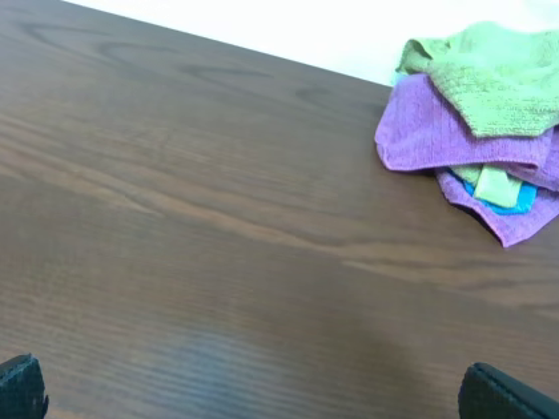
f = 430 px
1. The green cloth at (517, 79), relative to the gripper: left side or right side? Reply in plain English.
To bring the tool in line with the green cloth at (517, 79), nudge it right.
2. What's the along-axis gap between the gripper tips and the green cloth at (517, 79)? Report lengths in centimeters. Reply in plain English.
In the gripper's forward direction, the gap from the tips to the green cloth at (517, 79) measures 33.1 cm.
